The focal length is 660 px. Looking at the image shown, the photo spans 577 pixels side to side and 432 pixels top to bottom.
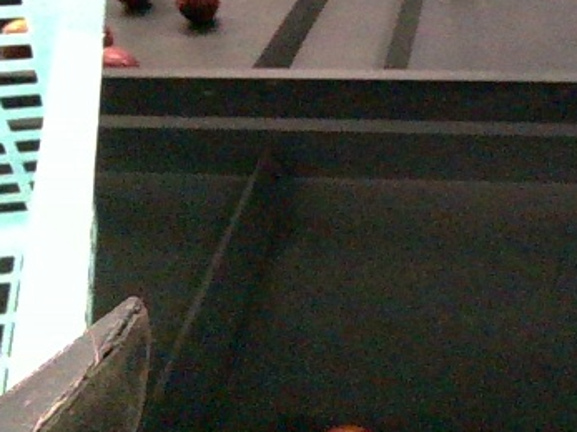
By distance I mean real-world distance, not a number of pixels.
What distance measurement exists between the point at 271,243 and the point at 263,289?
58 mm

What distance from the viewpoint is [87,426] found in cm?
8.4

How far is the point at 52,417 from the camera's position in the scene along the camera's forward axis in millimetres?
78

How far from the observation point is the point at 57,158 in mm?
224

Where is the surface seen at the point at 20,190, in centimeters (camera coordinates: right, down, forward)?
(-15.9, -1.6, 41.7)

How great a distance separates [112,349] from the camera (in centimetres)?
8.9

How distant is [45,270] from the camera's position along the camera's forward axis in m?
0.200

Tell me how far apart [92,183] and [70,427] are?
14.6 cm

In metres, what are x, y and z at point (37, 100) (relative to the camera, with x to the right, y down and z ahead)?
(-0.137, -0.064, 0.378)

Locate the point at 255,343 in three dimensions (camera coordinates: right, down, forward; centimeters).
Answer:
(-2.5, 10.1, 54.2)

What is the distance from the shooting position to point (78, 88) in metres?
0.242

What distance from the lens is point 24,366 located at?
0.595 ft

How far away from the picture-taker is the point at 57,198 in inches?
8.44

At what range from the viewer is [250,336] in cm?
53.6
